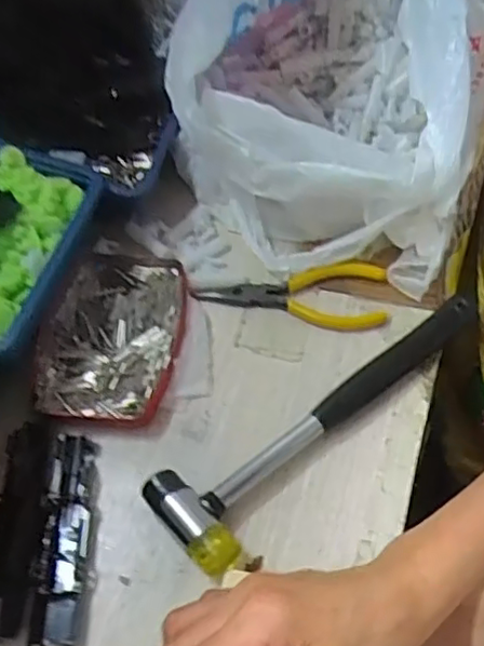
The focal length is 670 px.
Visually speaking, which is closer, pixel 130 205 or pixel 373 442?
pixel 373 442

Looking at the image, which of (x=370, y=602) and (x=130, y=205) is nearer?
(x=370, y=602)

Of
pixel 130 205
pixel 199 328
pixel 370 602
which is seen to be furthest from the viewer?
pixel 130 205

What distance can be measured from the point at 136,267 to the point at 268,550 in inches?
8.51

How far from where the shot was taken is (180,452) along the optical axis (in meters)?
0.40

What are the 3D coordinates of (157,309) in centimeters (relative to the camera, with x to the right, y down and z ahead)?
(-5.1, -0.5, 45.2)

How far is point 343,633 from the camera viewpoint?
0.24 m

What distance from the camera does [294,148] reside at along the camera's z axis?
1.467 feet

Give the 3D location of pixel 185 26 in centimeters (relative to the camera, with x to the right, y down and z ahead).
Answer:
(-2.9, -17.5, 45.8)

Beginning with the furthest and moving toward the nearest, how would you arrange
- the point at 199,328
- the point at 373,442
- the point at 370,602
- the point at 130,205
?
the point at 130,205 > the point at 199,328 > the point at 373,442 > the point at 370,602

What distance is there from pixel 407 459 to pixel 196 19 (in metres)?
0.30

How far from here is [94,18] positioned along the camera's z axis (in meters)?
0.53

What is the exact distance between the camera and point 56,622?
33.8 cm

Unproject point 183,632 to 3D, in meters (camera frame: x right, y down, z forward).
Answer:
(-0.025, 0.132, 0.274)

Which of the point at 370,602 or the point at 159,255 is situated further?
the point at 159,255

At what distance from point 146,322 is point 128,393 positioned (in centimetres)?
5.3

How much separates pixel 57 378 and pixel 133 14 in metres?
0.28

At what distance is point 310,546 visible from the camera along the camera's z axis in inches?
13.81

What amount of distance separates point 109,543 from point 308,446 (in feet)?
0.40

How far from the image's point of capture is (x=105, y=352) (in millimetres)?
438

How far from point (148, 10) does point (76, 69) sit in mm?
73

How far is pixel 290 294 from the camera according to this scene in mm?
451

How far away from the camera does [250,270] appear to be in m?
0.46
